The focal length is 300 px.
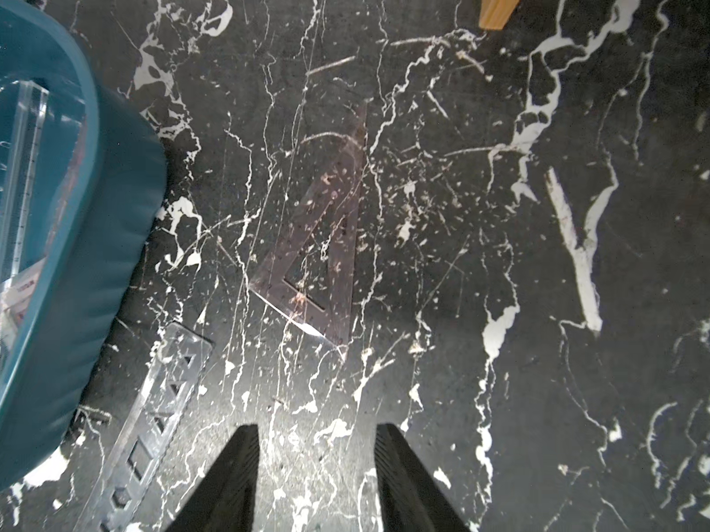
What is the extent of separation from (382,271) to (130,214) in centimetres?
14.0

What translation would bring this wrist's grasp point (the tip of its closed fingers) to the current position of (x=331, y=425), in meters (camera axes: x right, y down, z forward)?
(-0.007, 0.034, 0.077)

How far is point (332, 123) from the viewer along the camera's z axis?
0.175m

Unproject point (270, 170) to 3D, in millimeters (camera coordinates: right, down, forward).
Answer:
(-52, -54, 175)

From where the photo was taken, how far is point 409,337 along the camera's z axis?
17.2 cm

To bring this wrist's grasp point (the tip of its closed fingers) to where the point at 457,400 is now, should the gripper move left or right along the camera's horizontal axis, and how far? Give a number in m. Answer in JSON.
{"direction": "right", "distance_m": 0.062}

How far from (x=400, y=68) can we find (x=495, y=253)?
110 mm

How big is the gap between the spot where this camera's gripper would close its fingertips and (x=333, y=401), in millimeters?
81

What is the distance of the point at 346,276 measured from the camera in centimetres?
17.3

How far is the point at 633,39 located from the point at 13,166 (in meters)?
0.374

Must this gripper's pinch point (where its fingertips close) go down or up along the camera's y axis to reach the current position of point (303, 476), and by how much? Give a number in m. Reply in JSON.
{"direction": "down", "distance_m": 0.063}

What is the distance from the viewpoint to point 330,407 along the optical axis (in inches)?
6.74

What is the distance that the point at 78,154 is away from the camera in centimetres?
17.2

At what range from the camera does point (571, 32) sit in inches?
6.88

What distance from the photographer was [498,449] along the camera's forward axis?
170 millimetres

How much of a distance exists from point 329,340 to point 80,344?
0.137 metres

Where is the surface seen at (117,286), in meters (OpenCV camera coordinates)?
(-0.139, 0.011, 0.158)

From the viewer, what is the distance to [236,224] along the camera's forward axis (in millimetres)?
174

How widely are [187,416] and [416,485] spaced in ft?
0.528

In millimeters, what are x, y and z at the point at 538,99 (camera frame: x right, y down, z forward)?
(96, -83, 174)

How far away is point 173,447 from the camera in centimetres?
17.1

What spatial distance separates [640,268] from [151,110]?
0.289 metres
